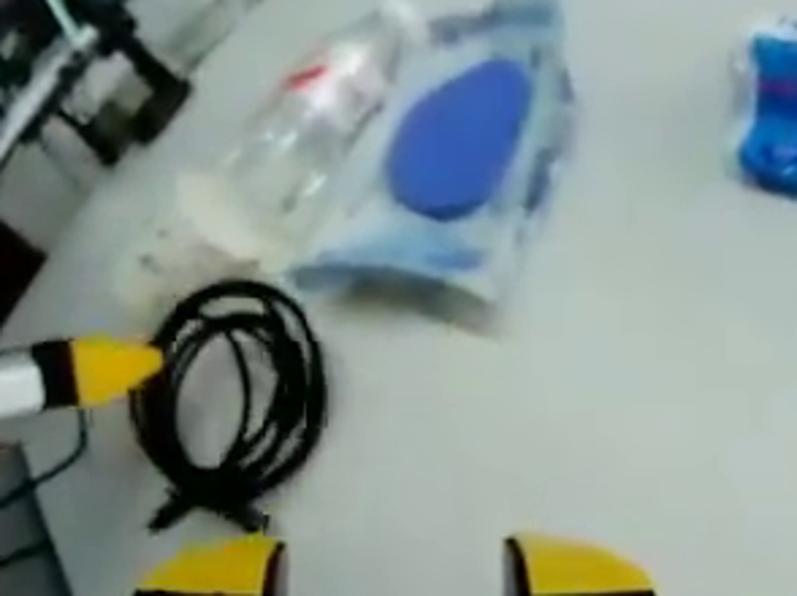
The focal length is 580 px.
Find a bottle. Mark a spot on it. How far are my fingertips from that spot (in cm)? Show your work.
Where the fingertips would meet: pixel (429, 516), depth ≈ 12.8 cm
Bottle: pixel (280, 169), depth ≈ 33.2 cm
Forward = object depth - fingertip depth = 33.2 - 12.8 = 20.4 cm
Right of the fingertips ≈ -7.1 cm
Down from the fingertips ≈ -12.2 cm
Distance = √(forward² + right² + down²) = √(20.4² + (-7.1)² + (-12.2)²) = 24.8 cm
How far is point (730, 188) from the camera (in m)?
0.19
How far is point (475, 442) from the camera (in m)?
0.20
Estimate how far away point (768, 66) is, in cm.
17.7
